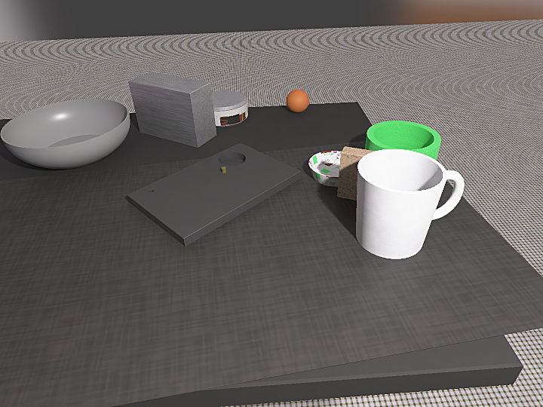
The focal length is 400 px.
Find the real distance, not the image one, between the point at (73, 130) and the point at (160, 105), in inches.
6.4 inches
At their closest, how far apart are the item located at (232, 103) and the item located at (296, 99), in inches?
2.7 inches
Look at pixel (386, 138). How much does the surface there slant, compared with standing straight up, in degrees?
0°
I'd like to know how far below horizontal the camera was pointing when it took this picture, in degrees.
36°
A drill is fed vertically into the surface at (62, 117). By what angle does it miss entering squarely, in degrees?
62°
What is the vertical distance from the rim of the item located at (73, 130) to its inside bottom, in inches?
1.9 inches
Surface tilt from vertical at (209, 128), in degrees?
0°
